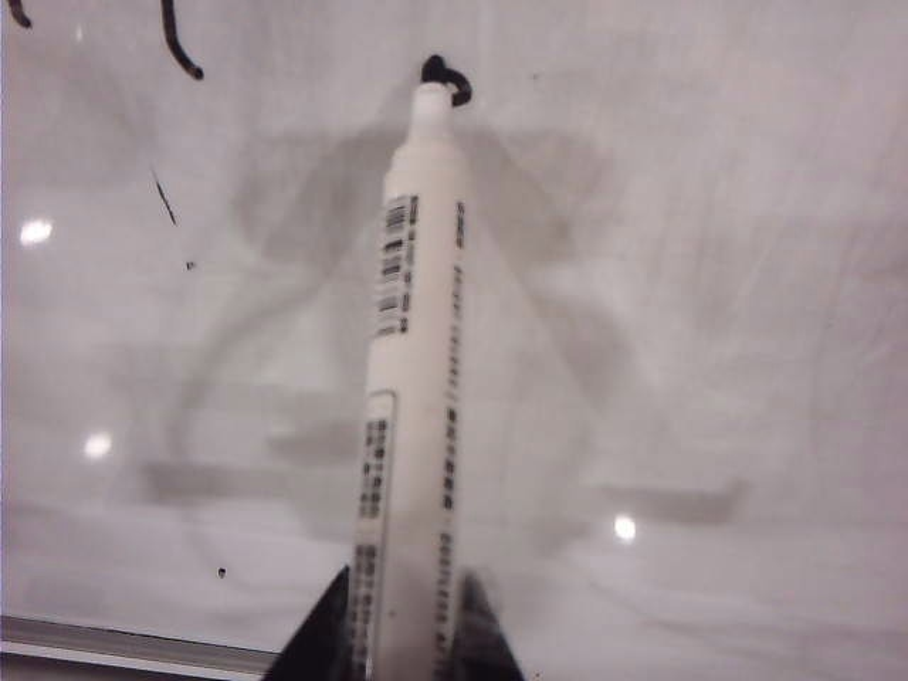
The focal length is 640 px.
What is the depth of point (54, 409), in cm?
18.5
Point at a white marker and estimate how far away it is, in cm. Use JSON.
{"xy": [402, 578], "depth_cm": 8.3}
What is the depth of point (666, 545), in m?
0.21
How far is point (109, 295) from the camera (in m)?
0.16
